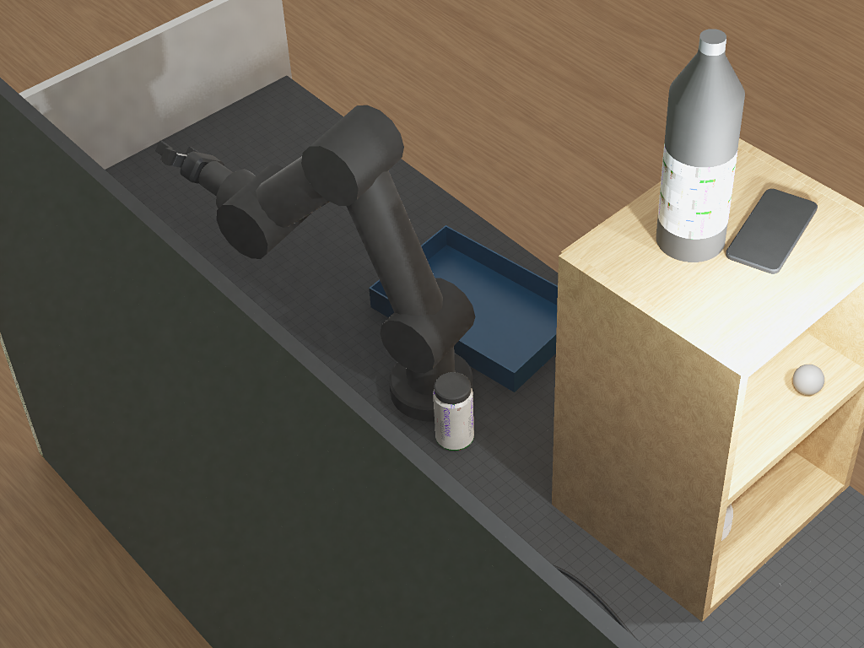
[request] The ball seen at (808, 379) is how far from the camera, in metres? Roughly is fine. Reply in plain English.
[reply] Looks like 2.1 m.
[request] Which object, the jar seen at (453, 411) or the phone seen at (771, 231), has more distance to the camera? Reply in plain English.
[reply] The jar lies farther out.
[request] Looking at this photo, what's the depth of point (566, 645), in metres? Roughly is fine. Reply in plain English.
[reply] I'd estimate 1.6 m.
[request] 3 m — is the bottle seen at (699, 153) closer than that to the camera?
[reply] Yes.
[request] Who's closer to the camera, point (677, 560) or point (43, 85)? Reply in plain English.
[reply] Looks like point (677, 560).
